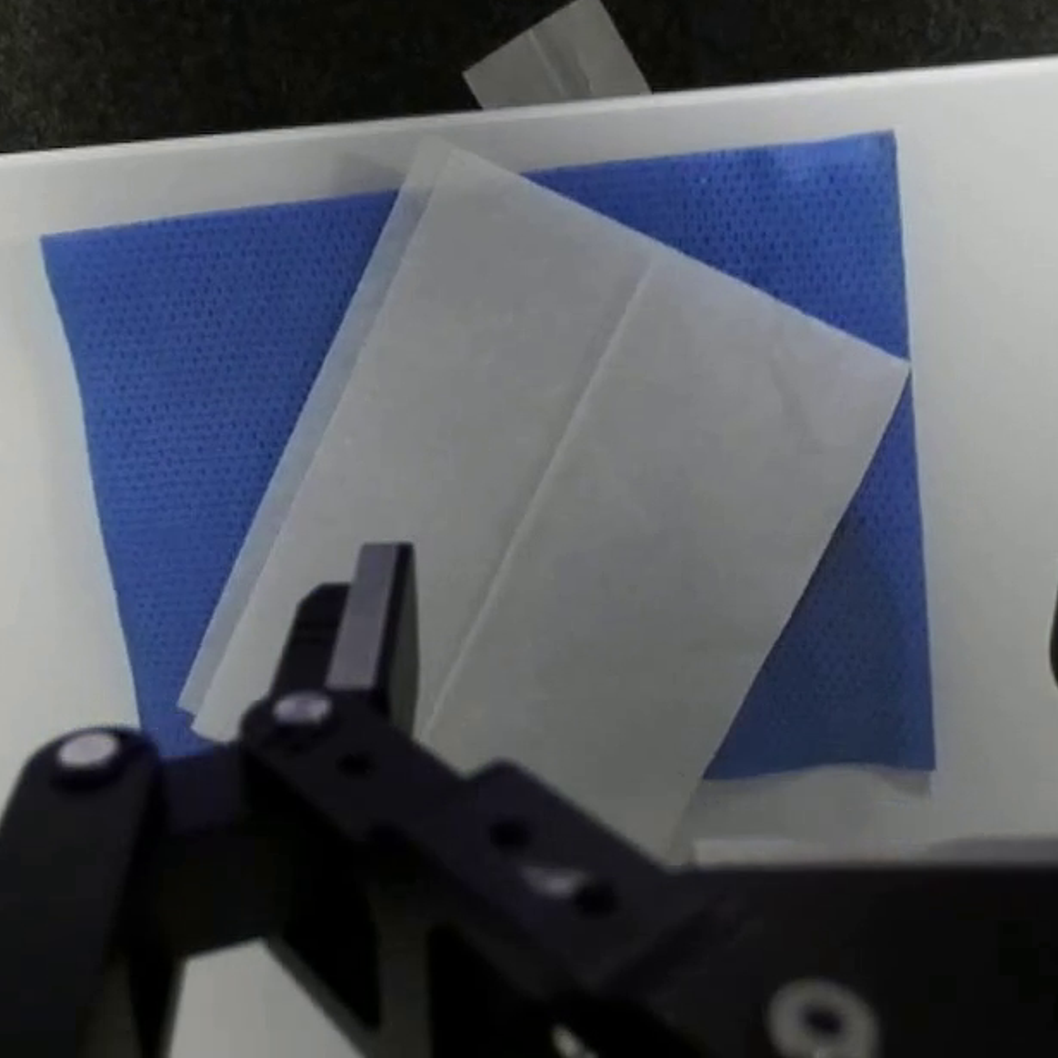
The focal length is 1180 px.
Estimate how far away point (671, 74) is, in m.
1.19
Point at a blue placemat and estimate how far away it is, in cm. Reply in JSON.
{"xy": [207, 295], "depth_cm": 34.7}
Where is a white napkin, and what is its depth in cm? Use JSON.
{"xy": [604, 427], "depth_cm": 34.5}
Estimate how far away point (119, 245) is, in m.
0.34
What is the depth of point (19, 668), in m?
0.38
